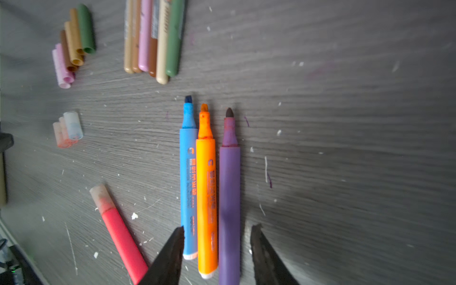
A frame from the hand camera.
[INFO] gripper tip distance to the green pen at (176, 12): 16.4 centimeters.
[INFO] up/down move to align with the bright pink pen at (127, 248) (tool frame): Down 8.0 centimeters.
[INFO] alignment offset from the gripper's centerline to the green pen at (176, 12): Left 3.3 centimeters, up 12.0 centimeters.
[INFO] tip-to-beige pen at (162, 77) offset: Left 4.8 centimeters, up 7.3 centimeters, forward 9.3 centimeters.
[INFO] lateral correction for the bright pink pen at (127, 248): Left.
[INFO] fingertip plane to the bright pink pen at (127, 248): 4.3 centimeters.
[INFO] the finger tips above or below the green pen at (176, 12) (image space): Below.
